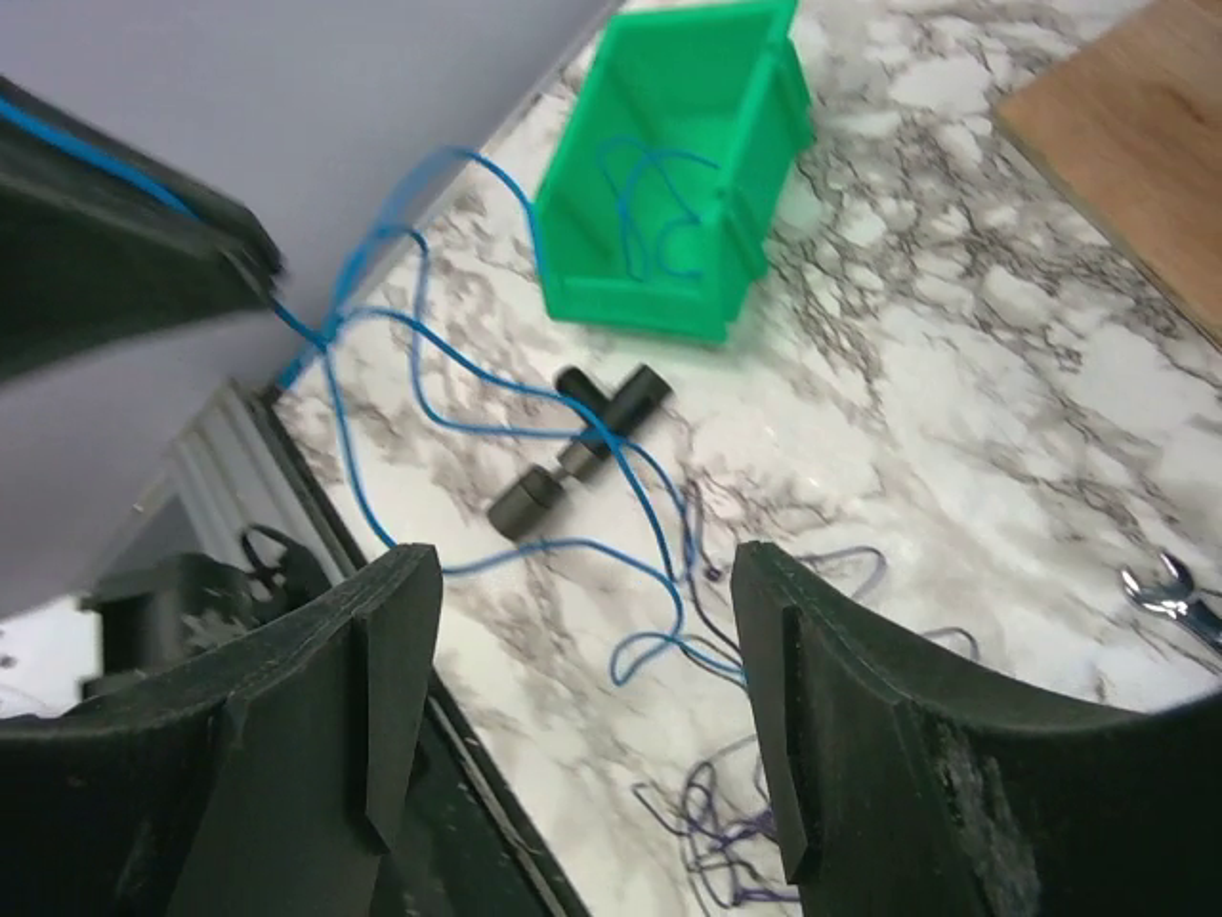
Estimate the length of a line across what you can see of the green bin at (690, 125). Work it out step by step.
Physical size: about 12.8 cm
Edges: (569, 121), (777, 196)
Size in the image = sqrt((777 - 569)^2 + (196 - 121)^2) = 221 px
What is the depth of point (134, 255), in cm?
11.8
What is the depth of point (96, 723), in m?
0.061
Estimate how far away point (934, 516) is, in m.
0.354
